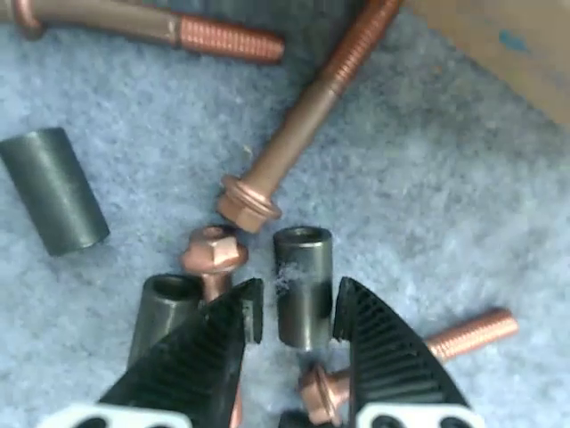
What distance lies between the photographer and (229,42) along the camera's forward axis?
10.8 centimetres

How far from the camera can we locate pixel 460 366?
0.460 feet

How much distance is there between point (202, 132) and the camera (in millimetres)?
120

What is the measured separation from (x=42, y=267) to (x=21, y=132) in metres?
0.043

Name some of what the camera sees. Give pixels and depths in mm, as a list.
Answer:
- upright-lying dark sleeve (303, 286): 116 mm
- long bolt (303, 124): 112 mm

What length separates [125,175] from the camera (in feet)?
0.403

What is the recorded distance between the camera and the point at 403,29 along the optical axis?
4.46 inches

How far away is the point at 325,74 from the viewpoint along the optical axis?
110mm

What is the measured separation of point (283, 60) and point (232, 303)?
0.229 feet

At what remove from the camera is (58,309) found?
134mm

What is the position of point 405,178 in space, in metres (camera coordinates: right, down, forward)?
(0.034, -0.011, 0.123)

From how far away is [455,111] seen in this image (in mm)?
119

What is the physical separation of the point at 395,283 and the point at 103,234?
0.092 meters

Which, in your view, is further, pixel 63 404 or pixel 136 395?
pixel 63 404

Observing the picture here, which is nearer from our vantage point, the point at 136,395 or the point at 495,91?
the point at 136,395

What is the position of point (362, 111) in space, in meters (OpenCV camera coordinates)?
(0.020, -0.030, 0.118)

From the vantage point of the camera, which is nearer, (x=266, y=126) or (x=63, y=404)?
(x=266, y=126)

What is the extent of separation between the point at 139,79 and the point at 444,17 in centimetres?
8.5
